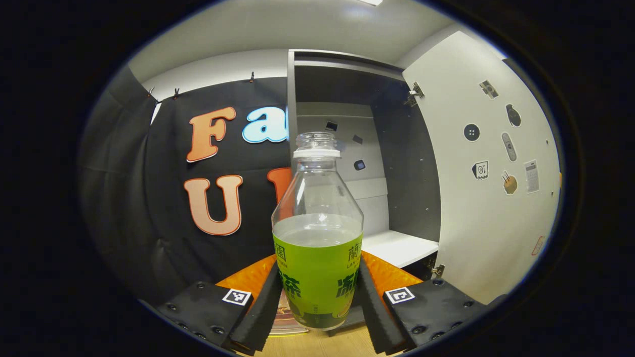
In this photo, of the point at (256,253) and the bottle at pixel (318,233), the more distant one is the point at (256,253).
